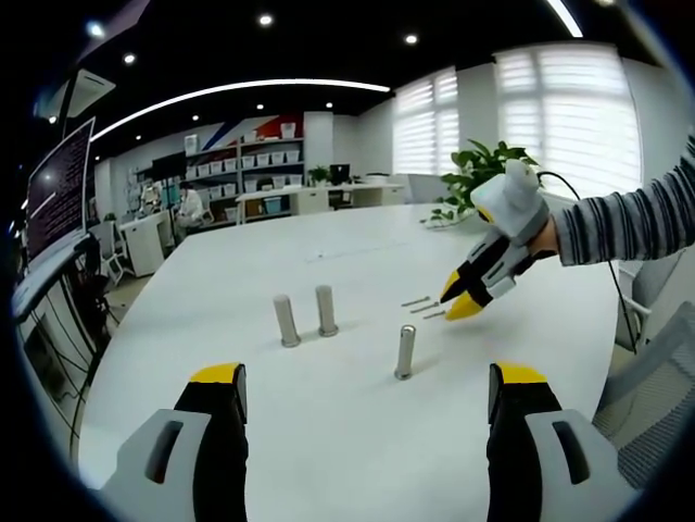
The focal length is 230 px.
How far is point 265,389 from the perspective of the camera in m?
0.196

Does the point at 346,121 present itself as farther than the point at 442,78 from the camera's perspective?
Yes

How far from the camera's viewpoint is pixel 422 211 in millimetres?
1121

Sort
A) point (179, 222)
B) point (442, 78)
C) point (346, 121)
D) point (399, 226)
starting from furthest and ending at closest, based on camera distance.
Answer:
point (346, 121), point (179, 222), point (442, 78), point (399, 226)

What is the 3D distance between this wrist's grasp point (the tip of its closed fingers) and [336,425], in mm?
99

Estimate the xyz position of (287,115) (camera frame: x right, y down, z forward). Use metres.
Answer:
(-1.742, -3.480, 4.318)

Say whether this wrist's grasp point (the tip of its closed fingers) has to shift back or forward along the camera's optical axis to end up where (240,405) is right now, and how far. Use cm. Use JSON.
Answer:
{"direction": "back", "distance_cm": 4.0}

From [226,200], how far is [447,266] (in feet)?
16.247

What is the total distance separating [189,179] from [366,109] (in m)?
4.255

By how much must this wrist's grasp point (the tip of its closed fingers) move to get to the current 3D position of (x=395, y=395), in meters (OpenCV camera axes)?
(0.029, 0.066, 0.081)

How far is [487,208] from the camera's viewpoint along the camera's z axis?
20.4cm

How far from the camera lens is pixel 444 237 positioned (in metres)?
0.693

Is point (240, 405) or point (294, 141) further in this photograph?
point (294, 141)

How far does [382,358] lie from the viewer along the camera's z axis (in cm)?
24.5

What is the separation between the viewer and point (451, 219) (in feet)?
2.375

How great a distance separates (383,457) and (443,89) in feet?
12.431

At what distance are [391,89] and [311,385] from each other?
4.863 meters

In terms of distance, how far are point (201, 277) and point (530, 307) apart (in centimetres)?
67.3

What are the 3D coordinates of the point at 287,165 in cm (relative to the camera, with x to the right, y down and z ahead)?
(-161.0, -214.6, 443.1)

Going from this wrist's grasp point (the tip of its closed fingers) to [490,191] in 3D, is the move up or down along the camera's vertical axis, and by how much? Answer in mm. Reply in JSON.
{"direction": "up", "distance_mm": 134}

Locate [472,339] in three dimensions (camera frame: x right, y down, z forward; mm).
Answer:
(142, 95, 262)

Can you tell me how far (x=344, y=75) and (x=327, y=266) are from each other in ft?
14.888

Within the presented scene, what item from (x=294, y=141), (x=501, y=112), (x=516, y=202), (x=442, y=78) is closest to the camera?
(x=516, y=202)

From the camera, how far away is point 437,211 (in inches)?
30.12

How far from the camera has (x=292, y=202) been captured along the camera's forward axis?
10.637ft

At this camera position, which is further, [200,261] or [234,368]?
[200,261]

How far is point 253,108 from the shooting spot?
13.015 ft
